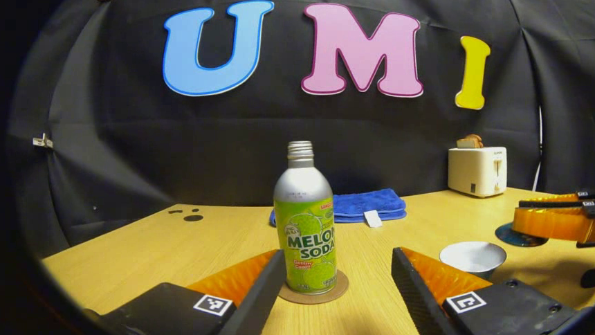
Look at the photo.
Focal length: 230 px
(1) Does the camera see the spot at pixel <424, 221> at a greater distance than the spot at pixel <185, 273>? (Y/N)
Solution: Y
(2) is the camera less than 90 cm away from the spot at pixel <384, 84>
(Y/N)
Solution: Y
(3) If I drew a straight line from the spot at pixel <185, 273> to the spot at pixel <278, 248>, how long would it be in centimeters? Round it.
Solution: approximately 18 cm
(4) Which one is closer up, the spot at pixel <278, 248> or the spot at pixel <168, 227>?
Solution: the spot at pixel <278, 248>
